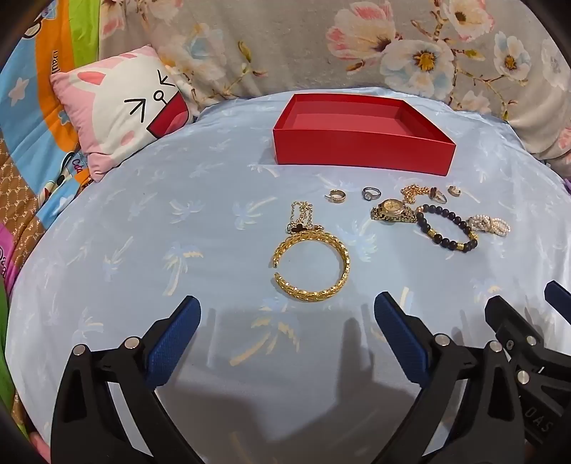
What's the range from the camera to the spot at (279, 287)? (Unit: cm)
15.0 centimetres
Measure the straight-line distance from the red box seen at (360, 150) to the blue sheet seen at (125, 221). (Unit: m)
0.304 metres
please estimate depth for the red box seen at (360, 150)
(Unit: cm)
24.1 centimetres
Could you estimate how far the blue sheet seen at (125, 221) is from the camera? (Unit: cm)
22.2 centimetres
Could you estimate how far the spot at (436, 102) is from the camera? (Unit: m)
0.418 metres
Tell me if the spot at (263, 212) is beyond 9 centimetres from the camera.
yep
